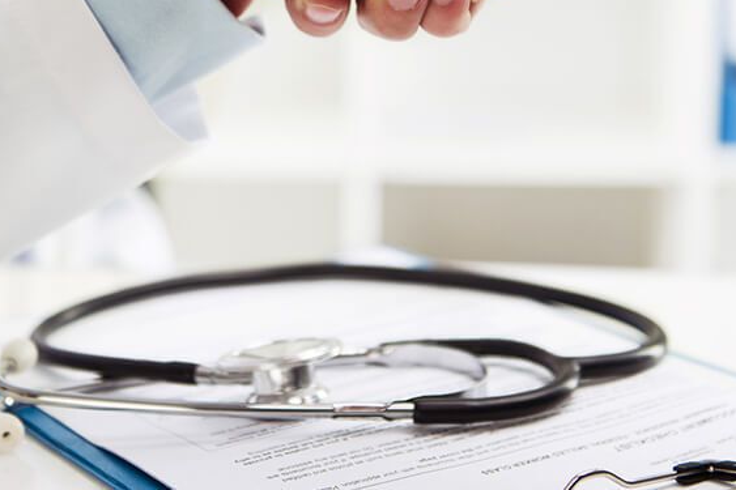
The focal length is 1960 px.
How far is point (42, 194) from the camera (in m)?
0.74
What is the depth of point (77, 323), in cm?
78.9
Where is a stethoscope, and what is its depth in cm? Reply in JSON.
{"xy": [292, 362], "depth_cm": 69.3}
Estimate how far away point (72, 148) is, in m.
0.74
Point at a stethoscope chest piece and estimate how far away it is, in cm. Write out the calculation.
Position in the image: (280, 370)
Endpoints: (212, 375), (341, 354)
Apparent span = √((341 − 212)² + (375 − 354)²) = 131 px
True span ≈ 4.6 cm
Distance from the camera = focal length × true span ÷ apparent span = 1960 × 4.6 ÷ 131 = 68.8 cm
